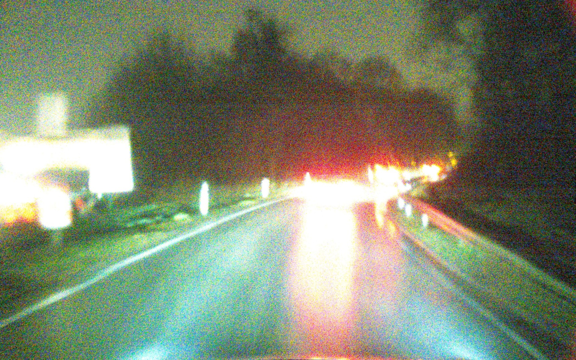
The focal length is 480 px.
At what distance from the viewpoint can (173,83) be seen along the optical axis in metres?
41.1

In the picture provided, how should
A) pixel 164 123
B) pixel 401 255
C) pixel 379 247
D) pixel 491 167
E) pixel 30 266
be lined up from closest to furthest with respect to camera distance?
pixel 30 266
pixel 401 255
pixel 379 247
pixel 491 167
pixel 164 123

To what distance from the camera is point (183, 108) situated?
41.9m

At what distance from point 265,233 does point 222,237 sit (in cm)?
116

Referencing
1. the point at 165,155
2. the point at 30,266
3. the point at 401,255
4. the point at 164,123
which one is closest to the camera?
the point at 30,266

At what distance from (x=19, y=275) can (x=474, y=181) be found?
65.3 ft

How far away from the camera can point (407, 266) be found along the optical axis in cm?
857

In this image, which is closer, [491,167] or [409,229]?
[409,229]

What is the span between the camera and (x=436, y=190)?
4111 centimetres

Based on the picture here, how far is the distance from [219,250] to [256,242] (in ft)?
4.96

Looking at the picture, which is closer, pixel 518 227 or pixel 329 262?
pixel 329 262

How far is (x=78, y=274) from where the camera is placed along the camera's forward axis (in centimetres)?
745

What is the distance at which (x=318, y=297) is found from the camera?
20.6 feet

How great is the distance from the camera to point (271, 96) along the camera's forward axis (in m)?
40.2

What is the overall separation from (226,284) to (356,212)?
1297cm

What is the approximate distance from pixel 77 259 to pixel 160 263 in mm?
1464

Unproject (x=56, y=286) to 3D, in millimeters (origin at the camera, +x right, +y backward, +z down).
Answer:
(-3276, -6706, 1450)

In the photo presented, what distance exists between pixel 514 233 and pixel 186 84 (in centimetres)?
3189

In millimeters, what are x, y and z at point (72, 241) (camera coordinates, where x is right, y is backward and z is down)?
(-5621, -12348, 1578)

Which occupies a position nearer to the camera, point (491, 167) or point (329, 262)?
point (329, 262)

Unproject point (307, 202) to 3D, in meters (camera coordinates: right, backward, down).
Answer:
(0.60, -19.53, 0.96)

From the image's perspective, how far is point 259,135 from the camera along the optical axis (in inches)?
1462

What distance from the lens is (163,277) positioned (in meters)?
7.32
